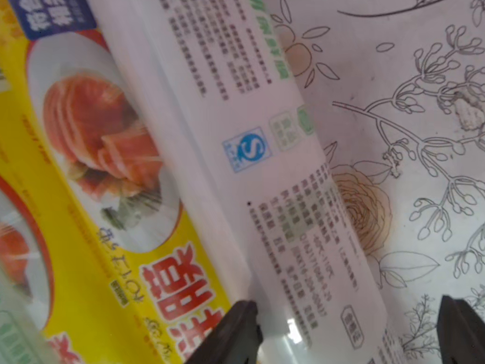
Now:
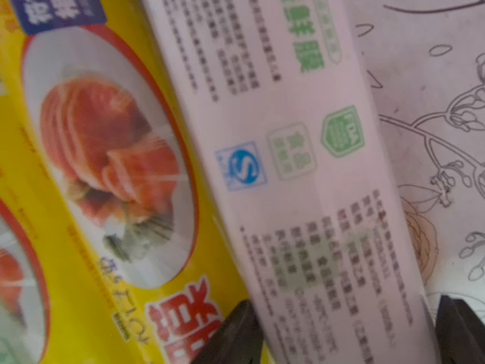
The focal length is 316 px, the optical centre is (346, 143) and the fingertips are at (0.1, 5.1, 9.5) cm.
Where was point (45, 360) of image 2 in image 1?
[49, 326]
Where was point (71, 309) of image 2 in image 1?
[72, 279]
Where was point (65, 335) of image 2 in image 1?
[68, 302]
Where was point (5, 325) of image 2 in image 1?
[10, 298]
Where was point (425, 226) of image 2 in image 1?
[380, 195]
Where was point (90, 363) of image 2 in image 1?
[92, 326]
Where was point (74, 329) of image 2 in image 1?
[76, 297]
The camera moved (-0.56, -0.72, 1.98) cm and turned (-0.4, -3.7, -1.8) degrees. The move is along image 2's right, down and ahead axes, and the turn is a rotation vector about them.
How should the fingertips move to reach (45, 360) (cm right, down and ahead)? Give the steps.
Same point in image 1: (49, 326)
Lens distortion: small
Corrected for the turn = (49, 326) rotated by (0.4, 3.7, 1.8) degrees = (81, 304)
Disparity in y = 304 - 360 = -56 px
Pixels from centre = 304 - 143 = 161 px
Depth = (focal length * move down - pixels from centre * move ahead) / disparity = (316 * (-0.72) - 161 * 1.98) / (-56) = (-227.52 - 318.78) / (-56) = -546.3 / (-56) = 9.8 cm
Right of the camera: about -9.3 cm
Down from the camera: about 6.3 cm
Offset = (right, down, depth) - fingertips = (-9.3, 6.3, 9.8) - (0.1, 5.1, 9.5) = (-9.4, 1.2, 0.3) cm
Between the fingers? no
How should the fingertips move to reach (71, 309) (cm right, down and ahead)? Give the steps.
Same point in image 1: (72, 279)
Lens distortion: small
Corrected for the turn = (72, 279) rotated by (0.4, 3.7, 1.8) degrees = (103, 262)
Disparity in y = 262 - 309 = -47 px
Pixels from centre = 262 - 143 = 119 px
Depth = (focal length * move down - pixels from centre * move ahead) / disparity = (316 * (-0.72) - 119 * 1.98) / (-47) = (-227.52 - 235.62) / (-47) = -463.14 / (-47) = 9.9 cm
Right of the camera: about -8.6 cm
Down from the camera: about 4.9 cm
Offset = (right, down, depth) - fingertips = (-8.6, 4.9, 9.9) - (0.1, 5.1, 9.5) = (-8.7, -0.2, 0.4) cm
Between the fingers? no
